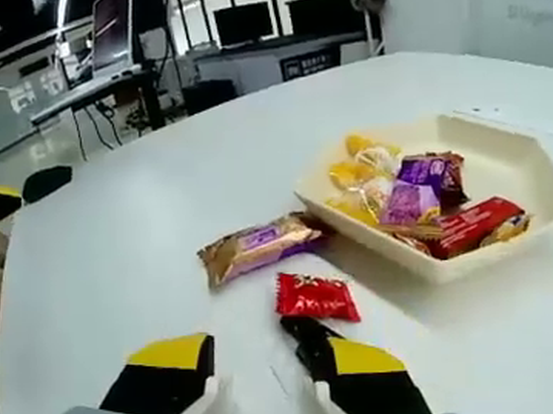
Estimate, in the real 3D scene, the distance from the point at (x=502, y=171) to the point at (x=279, y=270). Answer in millimetres. No need to be exact.
Answer: 216 millimeters
How far away does the point at (x=279, y=270) sit from the point where this was shot? Answer in millimetres. No need to be exact.
Answer: 207 millimeters
Am I right that the point at (x=361, y=334) is closer to the camera than the point at (x=502, y=171), or not? (yes/no)
Answer: Yes
